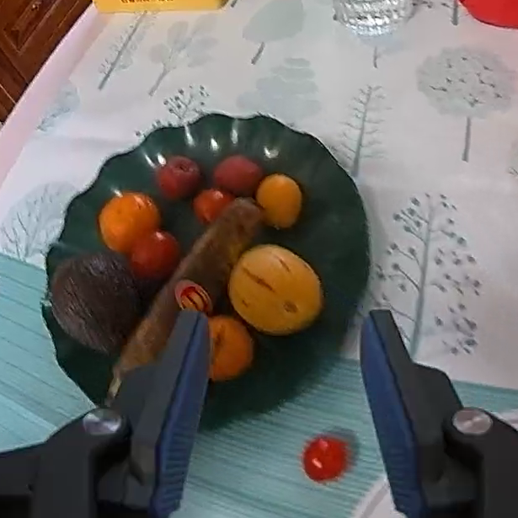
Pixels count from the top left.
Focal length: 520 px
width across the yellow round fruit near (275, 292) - 57 mm
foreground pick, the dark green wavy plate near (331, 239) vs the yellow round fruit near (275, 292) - the yellow round fruit
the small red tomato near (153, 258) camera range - 342 mm
